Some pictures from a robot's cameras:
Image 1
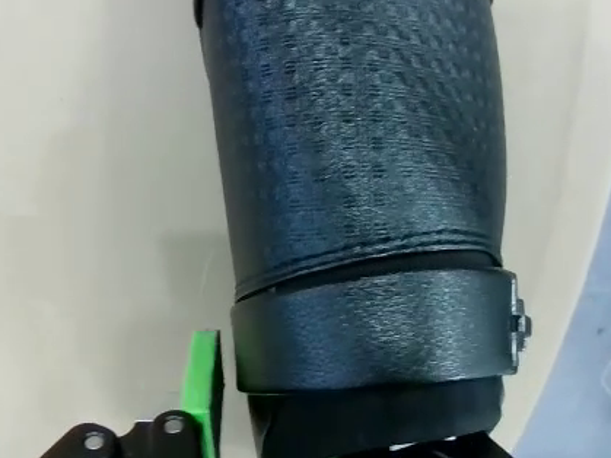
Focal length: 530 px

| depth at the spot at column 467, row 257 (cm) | 11 |
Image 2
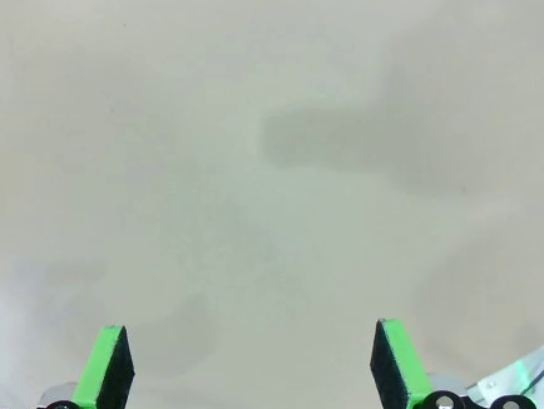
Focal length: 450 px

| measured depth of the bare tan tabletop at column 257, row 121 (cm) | 29 |
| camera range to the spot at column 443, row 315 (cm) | 31 |
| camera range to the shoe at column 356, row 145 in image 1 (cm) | 11 |
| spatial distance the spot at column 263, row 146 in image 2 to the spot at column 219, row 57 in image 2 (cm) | 6 |
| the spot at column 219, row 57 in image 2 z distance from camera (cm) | 28 |
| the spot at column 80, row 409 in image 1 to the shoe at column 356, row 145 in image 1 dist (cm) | 19 |
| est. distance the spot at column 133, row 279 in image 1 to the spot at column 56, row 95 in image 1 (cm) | 7 |
